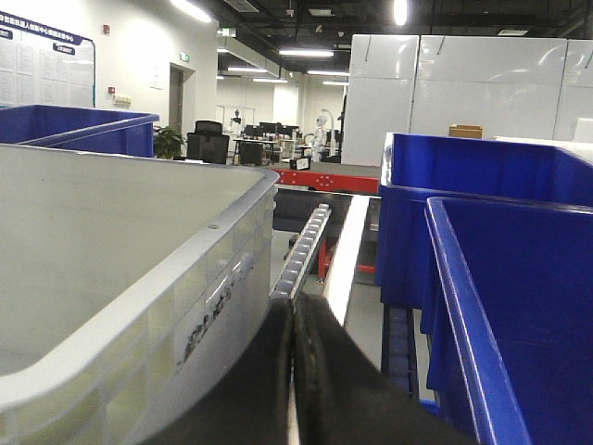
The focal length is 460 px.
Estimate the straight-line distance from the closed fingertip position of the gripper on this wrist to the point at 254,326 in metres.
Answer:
0.25

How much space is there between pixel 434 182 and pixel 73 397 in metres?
0.89

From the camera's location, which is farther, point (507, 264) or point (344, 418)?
point (507, 264)

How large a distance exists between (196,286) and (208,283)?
1.5 cm

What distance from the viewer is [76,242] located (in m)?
0.43

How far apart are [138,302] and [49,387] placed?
0.04m

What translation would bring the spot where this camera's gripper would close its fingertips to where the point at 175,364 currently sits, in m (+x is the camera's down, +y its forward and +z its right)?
(0.038, 0.079, -0.052)

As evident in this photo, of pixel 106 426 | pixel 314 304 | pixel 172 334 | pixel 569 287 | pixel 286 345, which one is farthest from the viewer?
pixel 569 287

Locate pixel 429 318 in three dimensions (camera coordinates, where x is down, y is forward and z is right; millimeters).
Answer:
(135, 563, 161)

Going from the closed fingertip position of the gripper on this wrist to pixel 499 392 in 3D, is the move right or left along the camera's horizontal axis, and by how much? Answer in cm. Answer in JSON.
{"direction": "right", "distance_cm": 8.6}

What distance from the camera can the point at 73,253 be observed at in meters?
0.44

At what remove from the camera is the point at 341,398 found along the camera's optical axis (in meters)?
0.07

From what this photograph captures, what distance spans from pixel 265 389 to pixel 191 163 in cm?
35.5

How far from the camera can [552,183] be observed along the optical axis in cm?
89.1

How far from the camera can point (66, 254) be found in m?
0.44

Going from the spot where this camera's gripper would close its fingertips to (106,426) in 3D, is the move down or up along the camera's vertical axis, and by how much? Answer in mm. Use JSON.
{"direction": "down", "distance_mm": 40}

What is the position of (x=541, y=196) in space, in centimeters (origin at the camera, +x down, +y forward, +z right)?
(-2.2, 91.8, 48.3)

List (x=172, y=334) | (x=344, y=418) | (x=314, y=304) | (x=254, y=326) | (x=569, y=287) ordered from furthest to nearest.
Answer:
(x=569, y=287) → (x=254, y=326) → (x=172, y=334) → (x=314, y=304) → (x=344, y=418)

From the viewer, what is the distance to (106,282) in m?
0.44

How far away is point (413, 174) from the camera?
3.106ft

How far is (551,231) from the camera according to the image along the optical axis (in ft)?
1.66

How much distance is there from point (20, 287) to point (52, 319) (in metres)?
0.04

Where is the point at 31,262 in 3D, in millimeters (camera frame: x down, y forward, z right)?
(54, 449, -256)

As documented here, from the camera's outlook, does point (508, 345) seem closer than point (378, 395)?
No

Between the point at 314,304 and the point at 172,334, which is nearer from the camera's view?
the point at 314,304

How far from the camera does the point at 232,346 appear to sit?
0.30m

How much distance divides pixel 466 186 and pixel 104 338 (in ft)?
2.96
